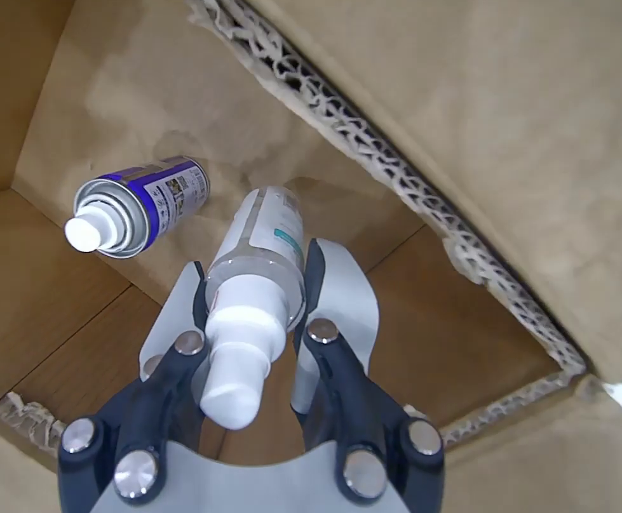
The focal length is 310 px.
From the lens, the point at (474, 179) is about 7.1 centimetres away.
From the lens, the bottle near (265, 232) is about 12.3 centimetres away.
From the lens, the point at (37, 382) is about 17.3 centimetres away.
